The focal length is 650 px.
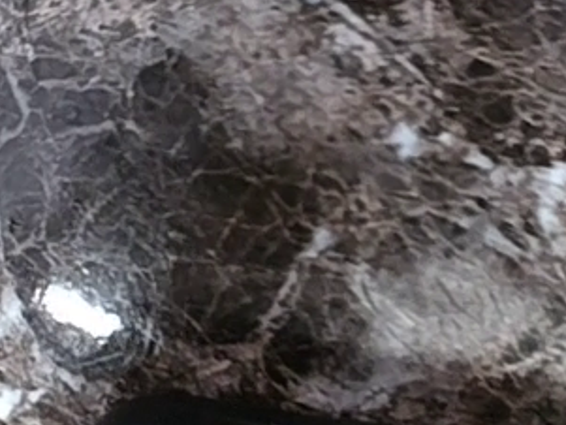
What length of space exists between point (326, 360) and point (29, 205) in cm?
8.3

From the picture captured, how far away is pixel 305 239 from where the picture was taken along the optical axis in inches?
6.20

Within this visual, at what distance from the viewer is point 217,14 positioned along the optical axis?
149 millimetres

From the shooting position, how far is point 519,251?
160mm

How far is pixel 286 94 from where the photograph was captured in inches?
6.00

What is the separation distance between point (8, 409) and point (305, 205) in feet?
0.32

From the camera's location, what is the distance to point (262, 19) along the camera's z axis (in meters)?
0.15

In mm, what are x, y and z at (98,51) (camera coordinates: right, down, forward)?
(-45, -38, 149)

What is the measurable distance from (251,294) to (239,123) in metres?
0.04

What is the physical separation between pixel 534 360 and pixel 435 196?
5.5 cm

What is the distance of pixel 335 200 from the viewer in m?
0.16

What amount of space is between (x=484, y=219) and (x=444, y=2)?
56 mm

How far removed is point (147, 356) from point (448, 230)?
0.270 ft

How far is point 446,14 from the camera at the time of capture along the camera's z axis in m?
0.15

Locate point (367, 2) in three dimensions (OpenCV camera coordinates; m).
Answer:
(0.020, -0.051, 0.150)

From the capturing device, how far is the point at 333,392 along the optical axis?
163mm

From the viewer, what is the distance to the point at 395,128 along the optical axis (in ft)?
0.51

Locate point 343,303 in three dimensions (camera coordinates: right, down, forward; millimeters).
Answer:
(15, 23, 160)
